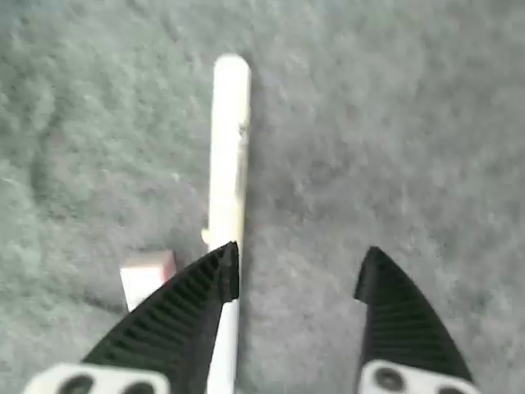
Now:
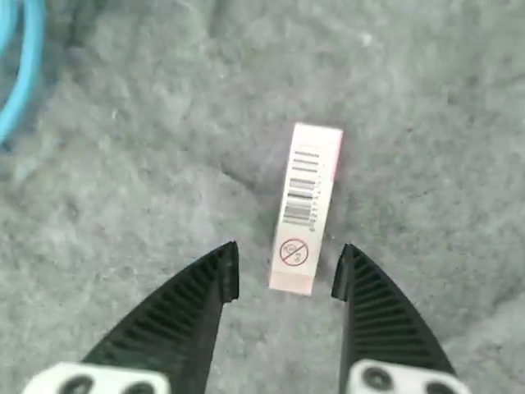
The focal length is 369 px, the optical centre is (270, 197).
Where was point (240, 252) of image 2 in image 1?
hidden
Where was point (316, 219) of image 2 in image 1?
hidden
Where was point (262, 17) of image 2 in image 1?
[83, 173]
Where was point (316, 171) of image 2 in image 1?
hidden
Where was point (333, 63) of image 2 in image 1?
[159, 197]
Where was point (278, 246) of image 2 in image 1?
hidden
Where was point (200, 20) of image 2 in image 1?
[30, 187]
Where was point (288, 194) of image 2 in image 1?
hidden
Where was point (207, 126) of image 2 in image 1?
[64, 270]
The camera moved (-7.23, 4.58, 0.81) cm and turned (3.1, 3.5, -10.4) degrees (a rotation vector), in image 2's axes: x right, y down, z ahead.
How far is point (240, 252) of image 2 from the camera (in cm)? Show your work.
Same point in image 1: hidden, so can't triangulate
Estimated depth ~ 14.2 cm
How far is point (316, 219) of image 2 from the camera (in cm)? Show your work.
Same point in image 1: hidden, so can't triangulate
Estimated depth ~ 12.5 cm
